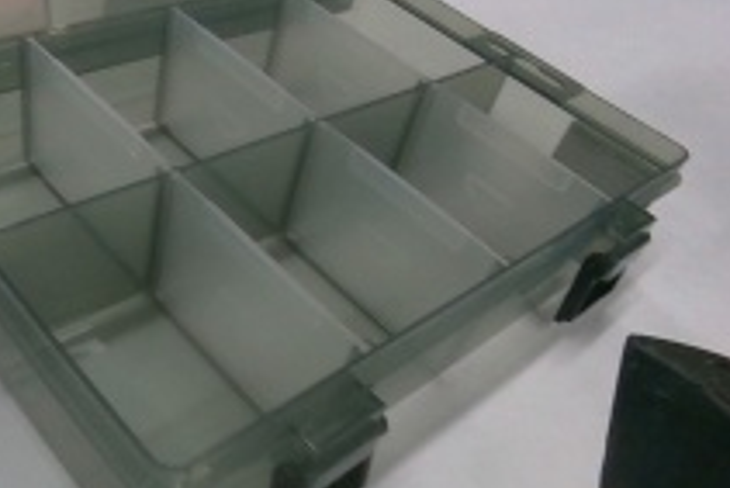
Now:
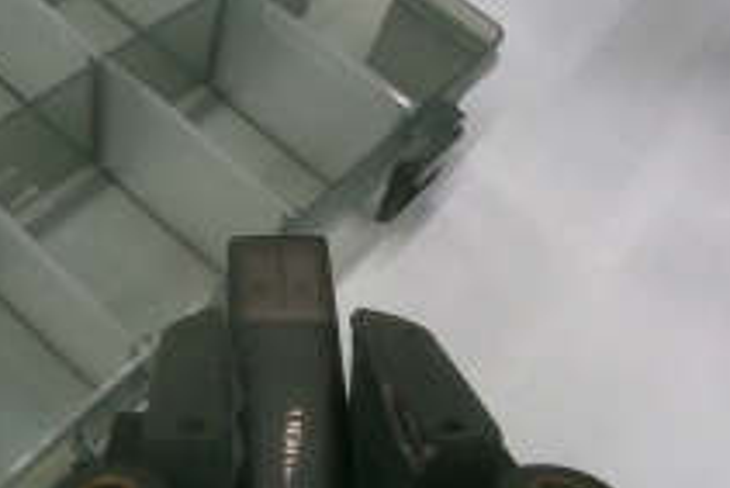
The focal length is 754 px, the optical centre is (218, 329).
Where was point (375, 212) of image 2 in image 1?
[555, 311]
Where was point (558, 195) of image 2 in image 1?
out of view
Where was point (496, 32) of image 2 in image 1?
[679, 154]
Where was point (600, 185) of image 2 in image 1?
out of view
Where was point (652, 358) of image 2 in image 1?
out of view
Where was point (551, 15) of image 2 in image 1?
[703, 178]
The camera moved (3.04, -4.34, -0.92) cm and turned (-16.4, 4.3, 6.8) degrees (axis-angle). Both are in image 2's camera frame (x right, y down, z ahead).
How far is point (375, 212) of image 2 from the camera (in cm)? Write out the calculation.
Same point in image 1: (555, 311)
Lens distortion: small
Corrected for the turn = (555, 311) rotated by (16.4, -4.3, -6.8) degrees = (488, 53)
Disparity in y = 53 - 212 = -159 px
Pixels from centre = 53 - 329 = -276 px
Depth = (focal length × move down - pixels from centre × move ahead) / disparity = (754 × (-4.34) - (-276) × (-0.92)) / (-159) = (-3272.36 - 253.92) / (-159) = -3526.28 / (-159) = 22.2 cm
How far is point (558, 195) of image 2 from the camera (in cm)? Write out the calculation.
Same point in image 1: out of view, so can't triangulate
Estimated depth ≈ 24.7 cm
